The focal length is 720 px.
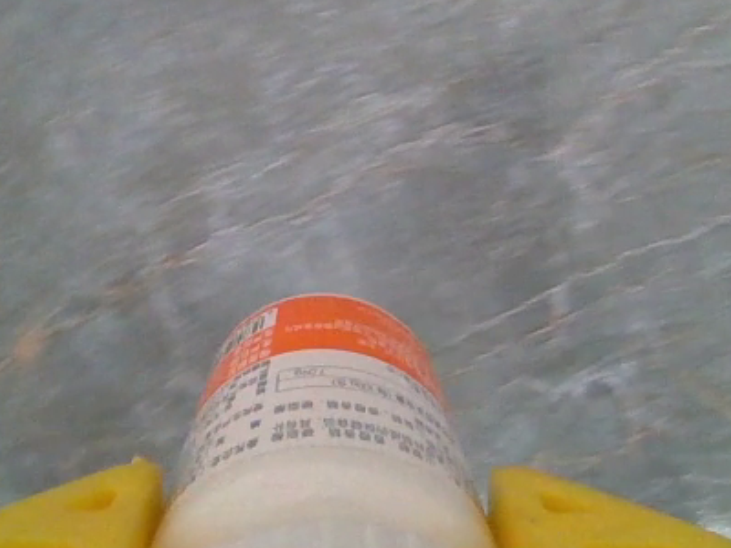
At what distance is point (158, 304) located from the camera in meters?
0.256

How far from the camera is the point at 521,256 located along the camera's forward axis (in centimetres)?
22.9

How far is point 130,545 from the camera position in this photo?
76 millimetres

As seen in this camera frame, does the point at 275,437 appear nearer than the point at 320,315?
Yes

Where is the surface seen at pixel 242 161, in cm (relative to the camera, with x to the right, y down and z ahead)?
(-4.2, -3.8, 23.7)

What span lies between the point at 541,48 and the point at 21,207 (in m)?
0.190

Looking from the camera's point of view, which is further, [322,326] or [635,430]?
[635,430]

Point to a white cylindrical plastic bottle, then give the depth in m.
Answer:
(324, 421), 0.092 m

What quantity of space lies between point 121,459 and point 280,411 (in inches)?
8.03

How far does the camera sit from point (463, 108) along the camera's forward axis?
0.221 metres

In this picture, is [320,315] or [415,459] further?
[320,315]

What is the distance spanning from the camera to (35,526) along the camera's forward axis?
0.239ft

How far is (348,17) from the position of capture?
220 mm

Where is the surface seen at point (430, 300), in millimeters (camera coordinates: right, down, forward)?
(21, 8, 238)

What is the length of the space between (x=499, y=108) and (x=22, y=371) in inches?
8.00

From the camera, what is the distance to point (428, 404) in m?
0.104

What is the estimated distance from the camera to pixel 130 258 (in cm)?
25.3

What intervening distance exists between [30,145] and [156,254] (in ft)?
0.201
